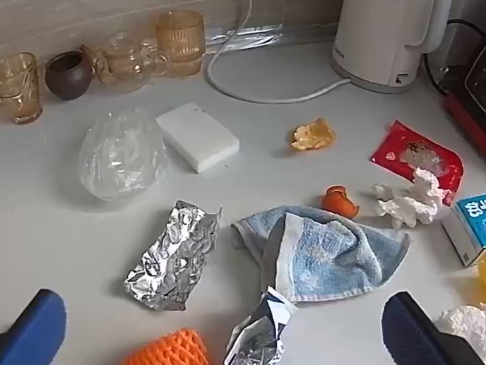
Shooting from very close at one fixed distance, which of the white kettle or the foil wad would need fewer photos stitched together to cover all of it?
the foil wad
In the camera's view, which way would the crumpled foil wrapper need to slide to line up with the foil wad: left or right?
left
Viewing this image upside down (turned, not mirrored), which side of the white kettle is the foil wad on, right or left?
right
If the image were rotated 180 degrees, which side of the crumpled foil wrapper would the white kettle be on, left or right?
left
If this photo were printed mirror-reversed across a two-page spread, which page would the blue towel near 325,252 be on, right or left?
left
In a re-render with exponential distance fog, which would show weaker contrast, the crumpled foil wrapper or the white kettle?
the white kettle
